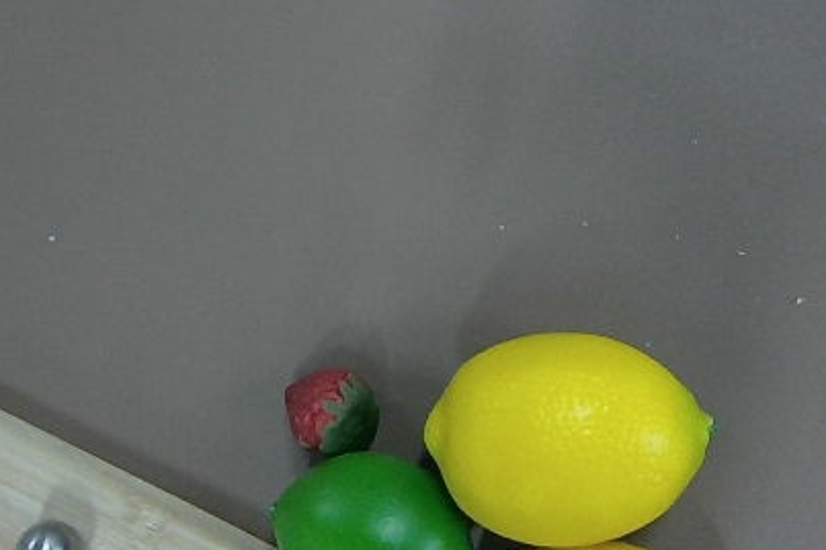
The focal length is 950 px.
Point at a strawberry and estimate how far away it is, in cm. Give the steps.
Location: (333, 407)
Edge pixels: (287, 412), (378, 412)
Size in the image = 378 − 287 = 91 px
Real size ≈ 3.3 cm
Depth = focal length × real size ÷ size in the image = 950 × 3.3 ÷ 91 = 34.5 cm
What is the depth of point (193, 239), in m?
0.386
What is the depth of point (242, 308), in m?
0.379
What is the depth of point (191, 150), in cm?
38.9
